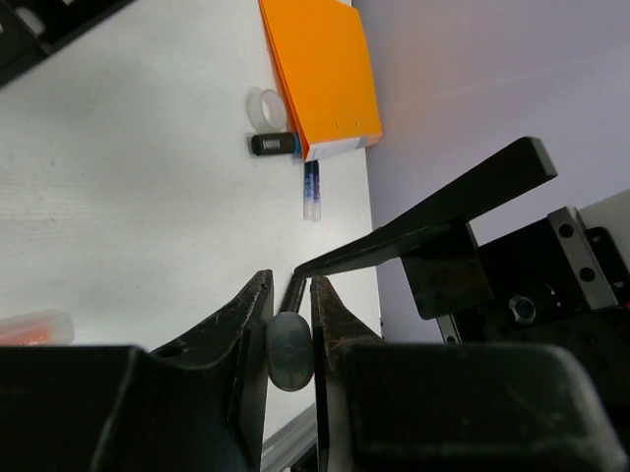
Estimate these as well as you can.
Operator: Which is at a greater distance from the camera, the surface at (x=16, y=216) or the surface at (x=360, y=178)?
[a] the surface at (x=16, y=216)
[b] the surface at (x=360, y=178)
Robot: b
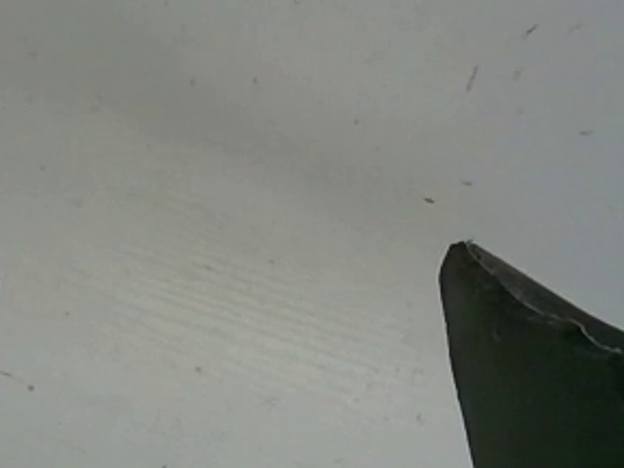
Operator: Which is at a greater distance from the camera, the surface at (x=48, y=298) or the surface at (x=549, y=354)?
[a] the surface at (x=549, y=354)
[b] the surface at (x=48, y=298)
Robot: b
